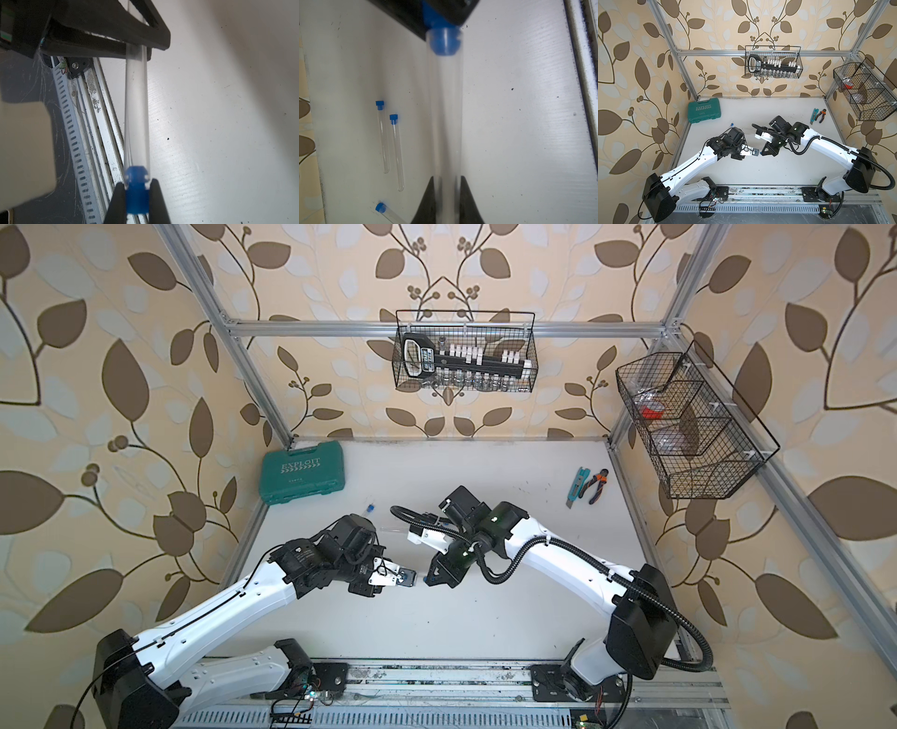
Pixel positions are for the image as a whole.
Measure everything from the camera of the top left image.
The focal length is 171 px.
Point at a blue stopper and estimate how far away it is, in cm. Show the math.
Position in the image: (137, 190)
Endpoints: (125, 190), (149, 190)
Span in pixels = 149 - 125 = 24 px
Real span: about 1.2 cm
Depth = focal length * real span / span in pixels = 171 * 1.2 / 24 = 8.5 cm
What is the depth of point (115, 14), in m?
0.095
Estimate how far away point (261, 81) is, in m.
0.207
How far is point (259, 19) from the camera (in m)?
0.211
